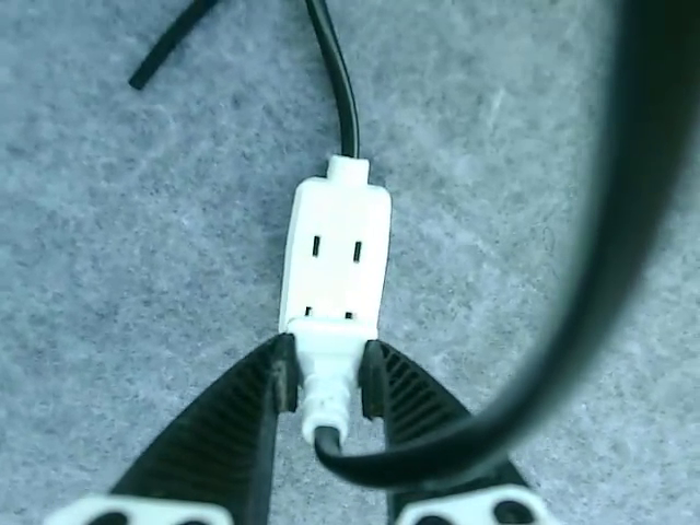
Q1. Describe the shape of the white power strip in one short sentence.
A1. It is a long, narrow block with rounded corners.

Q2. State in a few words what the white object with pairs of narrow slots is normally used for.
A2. Supplying power to plugged-in devices

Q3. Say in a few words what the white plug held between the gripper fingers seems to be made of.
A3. Molded white plastic

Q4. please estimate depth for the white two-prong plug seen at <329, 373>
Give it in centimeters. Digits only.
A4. 12.6

